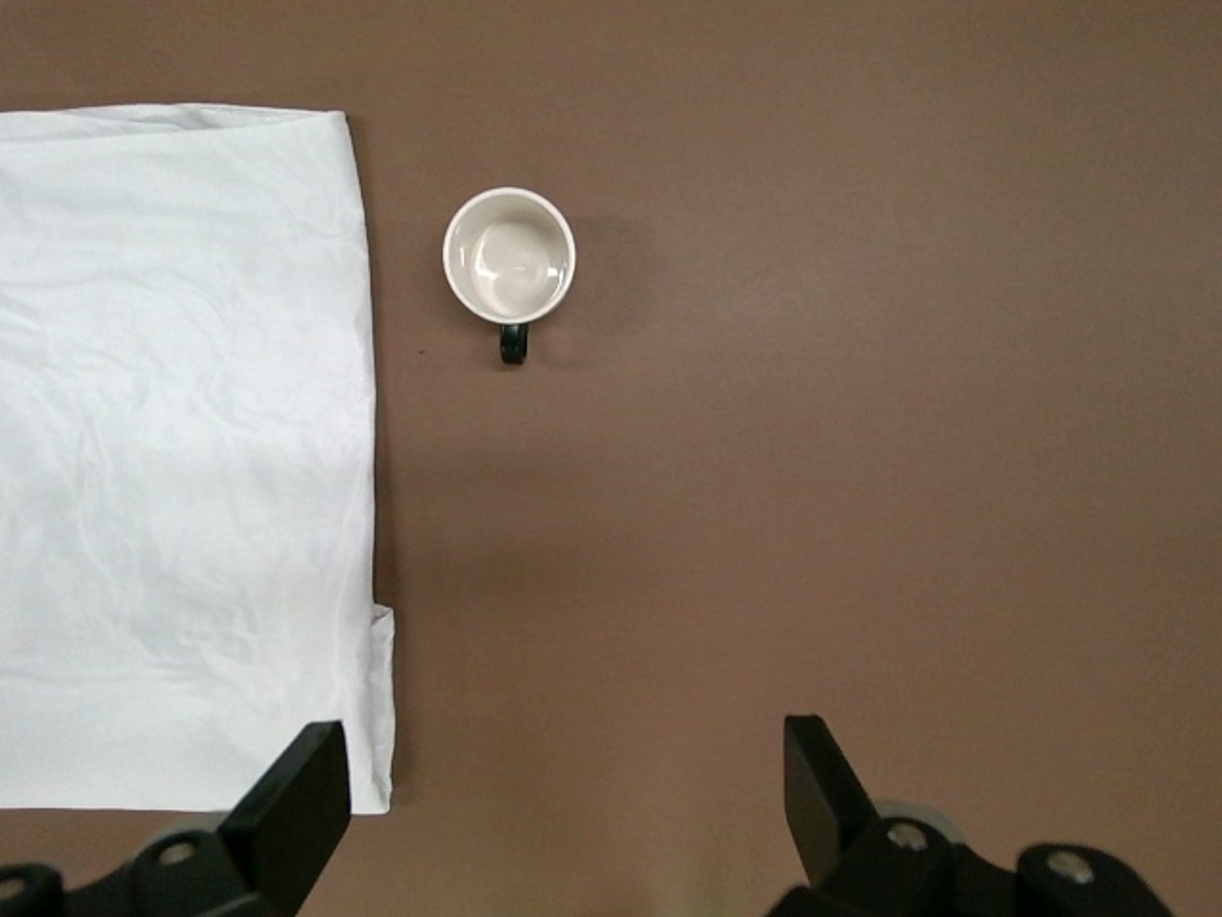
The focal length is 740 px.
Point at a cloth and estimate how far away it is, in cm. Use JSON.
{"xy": [188, 612], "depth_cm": 63.2}
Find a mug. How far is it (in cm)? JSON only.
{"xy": [510, 249], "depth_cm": 60.5}
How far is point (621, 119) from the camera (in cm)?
59.5
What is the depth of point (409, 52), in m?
0.590
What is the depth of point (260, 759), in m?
0.646
